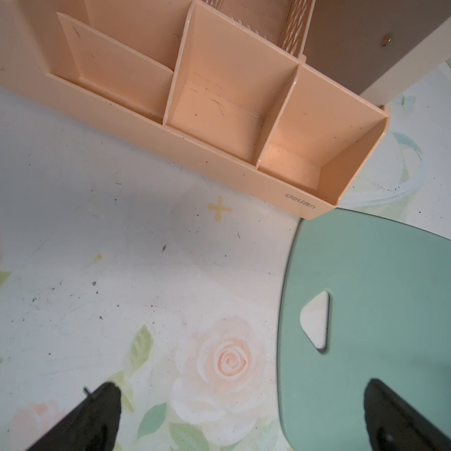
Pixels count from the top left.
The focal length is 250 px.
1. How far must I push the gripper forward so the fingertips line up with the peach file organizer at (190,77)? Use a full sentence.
The axial distance from the jaws to the peach file organizer at (190,77) is 18.8 cm.
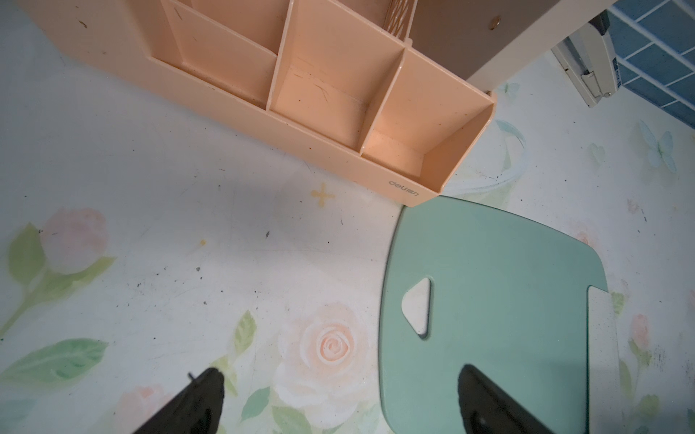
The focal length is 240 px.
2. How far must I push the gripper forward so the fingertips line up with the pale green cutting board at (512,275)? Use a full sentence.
The axial distance from the jaws to the pale green cutting board at (512,275) is 17.9 cm.
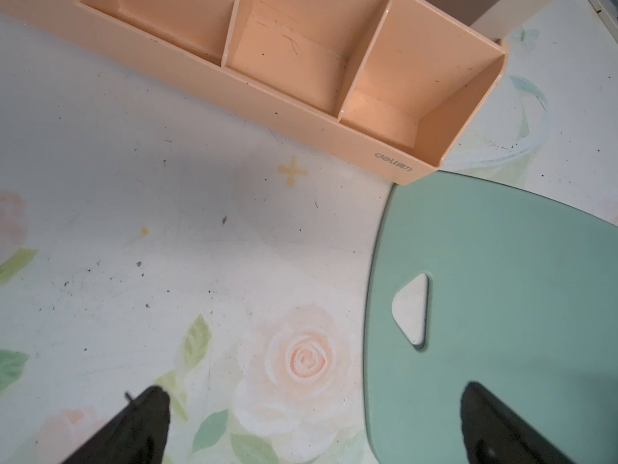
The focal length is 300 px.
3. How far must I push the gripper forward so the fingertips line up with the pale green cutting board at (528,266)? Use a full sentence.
The axial distance from the jaws to the pale green cutting board at (528,266) is 17.7 cm.
